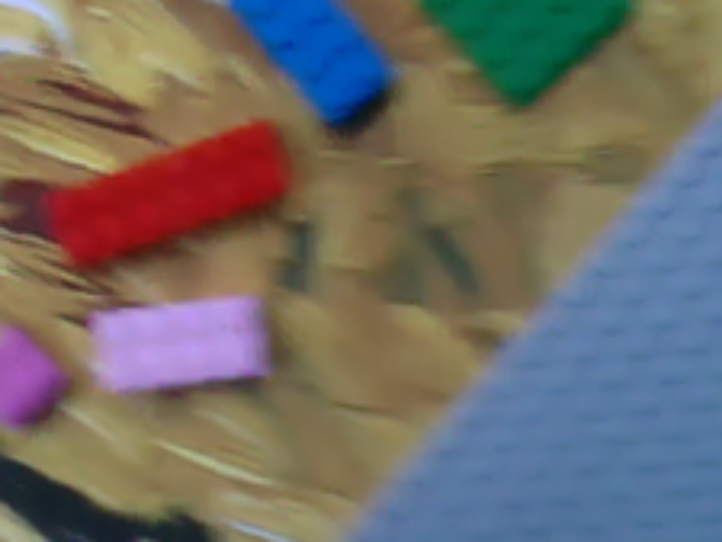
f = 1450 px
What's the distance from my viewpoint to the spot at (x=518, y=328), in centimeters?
About 29.9 centimeters from the camera.
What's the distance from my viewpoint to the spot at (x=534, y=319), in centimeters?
About 29.9 centimeters from the camera.
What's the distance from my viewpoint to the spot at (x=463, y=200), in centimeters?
About 29.8 centimeters from the camera.
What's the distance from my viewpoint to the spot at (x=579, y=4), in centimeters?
About 29.8 centimeters from the camera.
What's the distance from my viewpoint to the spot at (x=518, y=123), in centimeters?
About 29.9 centimeters from the camera.
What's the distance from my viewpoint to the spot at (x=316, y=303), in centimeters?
About 29.6 centimeters from the camera.
